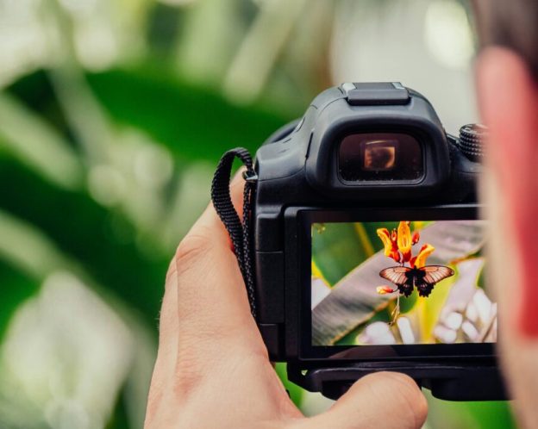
Prompt: In this picture, how far from the camera is the camera strap at (234, 216)?
(a) 15.3 cm (b) 26.3 cm (c) 8.9 cm (d) 45.4 cm
Response: (d)

Prompt: How far is pixel (360, 325) from where the picture was taken?
(a) 133.3 cm (b) 76.3 cm (c) 25.0 cm (d) 43.7 cm
Response: (d)

Prompt: Give me the range from the camera to pixel (315, 248).
(a) 92.5 cm (b) 43.2 cm (c) 198.1 cm (d) 20.2 cm
Response: (b)

Prompt: What's the depth of the black dslr camera at (367, 245) in this frame?
(a) 42.9 cm (b) 77.3 cm
Response: (a)

Prompt: Measure how far the camera strap at (234, 216) and pixel (397, 314) are from each other.
(a) 4.3 cm (b) 6.7 cm (c) 10.4 cm
Response: (b)

Prompt: What's the range from the camera to the viewfinder eyepiece?
(a) 67.4 cm (b) 43.4 cm
Response: (b)

Prompt: How far away does pixel (397, 314) sit from the point where this was shot?
(a) 89.9 cm (b) 382.0 cm (c) 185.3 cm (d) 43.6 cm
Response: (d)

